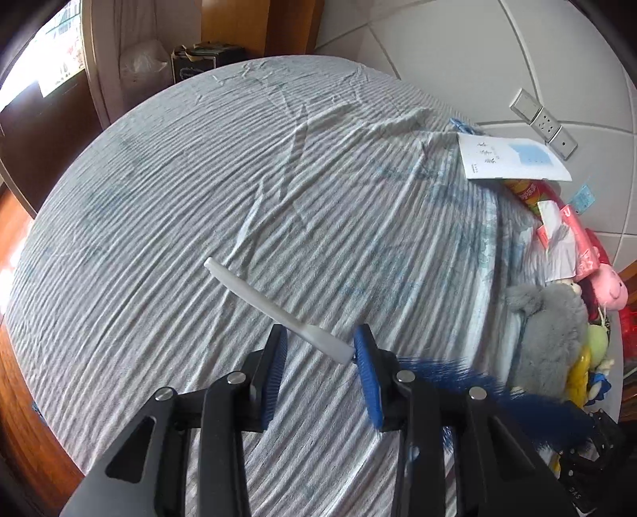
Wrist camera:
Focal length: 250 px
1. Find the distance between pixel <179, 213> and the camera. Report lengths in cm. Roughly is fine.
19
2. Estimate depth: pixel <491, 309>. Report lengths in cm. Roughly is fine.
20
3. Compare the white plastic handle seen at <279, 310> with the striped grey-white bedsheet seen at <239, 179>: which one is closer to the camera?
white plastic handle
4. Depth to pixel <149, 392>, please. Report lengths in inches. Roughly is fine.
5
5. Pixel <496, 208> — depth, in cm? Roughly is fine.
27
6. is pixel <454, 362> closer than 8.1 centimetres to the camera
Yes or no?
No
